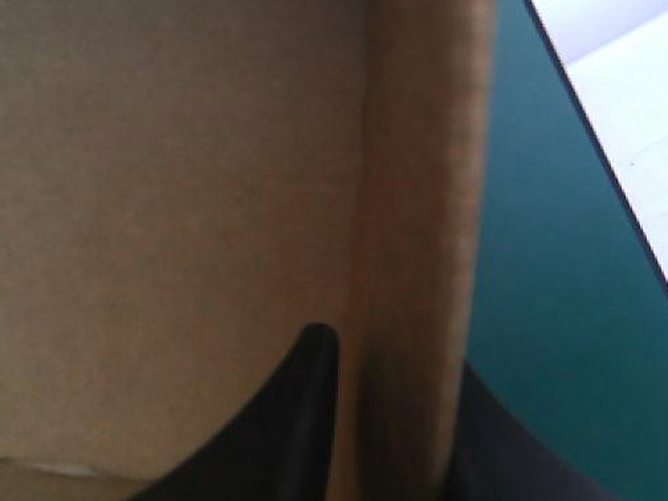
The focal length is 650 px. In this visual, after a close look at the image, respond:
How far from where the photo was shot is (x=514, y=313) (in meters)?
0.217

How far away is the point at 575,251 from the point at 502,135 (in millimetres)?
46

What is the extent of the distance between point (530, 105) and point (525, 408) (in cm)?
10.1

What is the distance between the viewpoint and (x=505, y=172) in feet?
0.679

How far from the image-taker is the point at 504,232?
0.692ft

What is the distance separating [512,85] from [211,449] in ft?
0.520

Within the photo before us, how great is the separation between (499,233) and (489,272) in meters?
0.013

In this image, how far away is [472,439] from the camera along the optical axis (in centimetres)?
8.3

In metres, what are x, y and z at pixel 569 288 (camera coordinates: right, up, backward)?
(0.078, -0.013, -0.216)

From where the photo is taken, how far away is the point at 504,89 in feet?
0.662

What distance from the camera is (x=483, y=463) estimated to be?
7.8cm

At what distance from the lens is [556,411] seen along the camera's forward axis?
0.224 m

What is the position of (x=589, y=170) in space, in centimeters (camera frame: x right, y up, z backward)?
(8.3, 2.6, -20.8)

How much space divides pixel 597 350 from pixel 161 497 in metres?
0.184

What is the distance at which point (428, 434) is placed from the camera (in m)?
0.093

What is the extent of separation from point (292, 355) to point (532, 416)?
14.4 centimetres

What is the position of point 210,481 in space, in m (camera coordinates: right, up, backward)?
(-0.013, -0.025, -0.074)

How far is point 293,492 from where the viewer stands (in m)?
0.072
